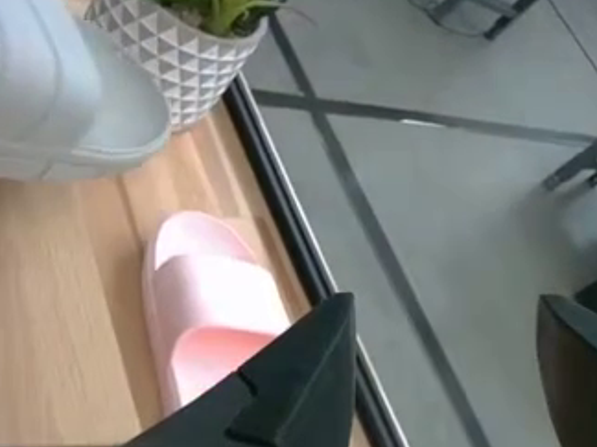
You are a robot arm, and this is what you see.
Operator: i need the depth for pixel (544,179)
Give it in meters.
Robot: 3.05
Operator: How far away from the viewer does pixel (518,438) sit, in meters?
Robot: 1.90
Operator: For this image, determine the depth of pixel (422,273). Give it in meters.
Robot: 2.09
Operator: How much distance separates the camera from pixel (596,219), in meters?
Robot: 3.12
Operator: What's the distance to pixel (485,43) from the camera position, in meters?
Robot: 3.59
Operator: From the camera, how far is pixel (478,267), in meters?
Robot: 2.29
